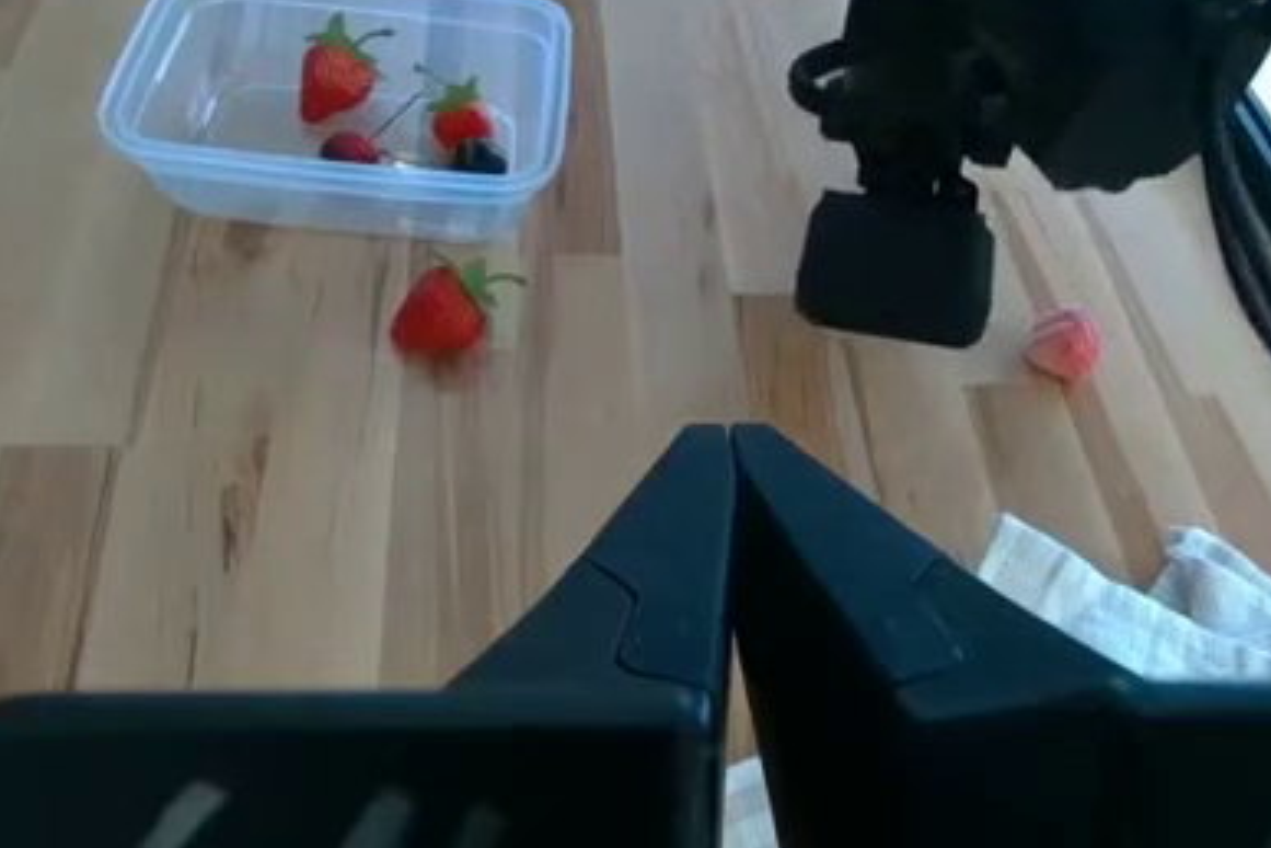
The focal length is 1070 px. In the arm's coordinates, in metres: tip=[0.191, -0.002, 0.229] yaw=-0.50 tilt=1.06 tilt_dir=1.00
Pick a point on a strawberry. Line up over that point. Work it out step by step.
Strawberry: at (333, 73)
Where the gripper would land: below the image
Error right in the image ≈ -0.116 m
Error up in the image ≈ 0.317 m
Image right, in the arm's axes = (cos(yaw), sin(yaw)) = (cos(-0.50), sin(-0.50)) = (0.878, -0.479)
Image up, in the arm's axes = (-sin(yaw), cos(yaw)) = (0.479, 0.878)
Move = error right × image right + error up × image up = -0.116 × (0.878, -0.479) + 0.317 × (0.479, 0.878) = (0.050, 0.334) m
Goal = tip + move = (0.191, -0.002) + (0.050, 0.334) = (0.241, 0.332) m
Length of the move = √(0.050² + 0.334²) = 0.338 m
Lined up to begin with (within 0.02 m)? 0.338 ≥ 0.02, so no
